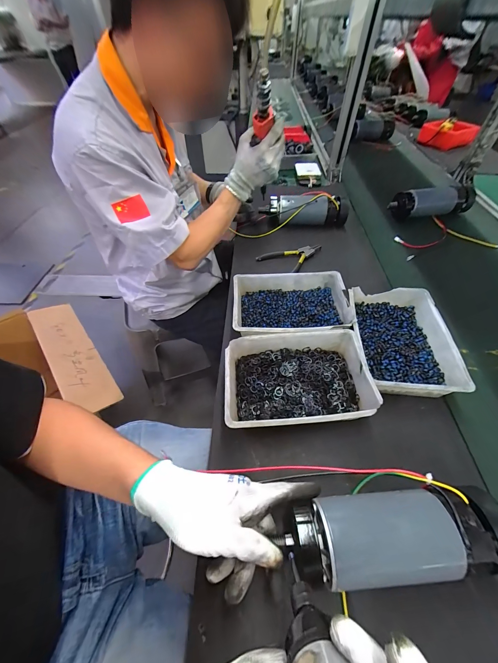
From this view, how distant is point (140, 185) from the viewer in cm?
48.2

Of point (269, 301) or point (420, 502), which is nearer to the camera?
point (420, 502)

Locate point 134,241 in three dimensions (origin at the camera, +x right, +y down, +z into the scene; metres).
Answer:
(-0.229, -0.180, 0.511)

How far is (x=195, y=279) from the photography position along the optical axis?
789mm

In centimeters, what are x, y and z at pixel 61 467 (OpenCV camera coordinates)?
(-22.1, 16.0, 30.1)

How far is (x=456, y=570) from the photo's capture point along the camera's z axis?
23.4cm

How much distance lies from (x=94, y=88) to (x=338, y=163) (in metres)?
0.742

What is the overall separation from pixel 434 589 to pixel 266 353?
322mm

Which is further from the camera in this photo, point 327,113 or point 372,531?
point 327,113

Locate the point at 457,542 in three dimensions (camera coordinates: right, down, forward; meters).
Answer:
(0.192, 0.195, 0.236)

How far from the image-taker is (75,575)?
1.092 ft

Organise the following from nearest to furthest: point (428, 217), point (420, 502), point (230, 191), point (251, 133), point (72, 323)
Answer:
point (420, 502) < point (251, 133) < point (230, 191) < point (428, 217) < point (72, 323)

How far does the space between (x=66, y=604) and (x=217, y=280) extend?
0.731m

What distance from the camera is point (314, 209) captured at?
2.195 feet

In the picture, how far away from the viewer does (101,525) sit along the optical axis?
0.388 metres

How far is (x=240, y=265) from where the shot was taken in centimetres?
63.1

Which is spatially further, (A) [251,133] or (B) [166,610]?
(A) [251,133]

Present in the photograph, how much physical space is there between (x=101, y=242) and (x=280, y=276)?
1.478 feet

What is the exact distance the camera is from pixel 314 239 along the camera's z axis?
2.299 feet

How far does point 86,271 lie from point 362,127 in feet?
6.345

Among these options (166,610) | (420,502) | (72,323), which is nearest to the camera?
(420,502)

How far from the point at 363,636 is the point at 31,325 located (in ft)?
4.213

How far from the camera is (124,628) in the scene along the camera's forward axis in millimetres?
362
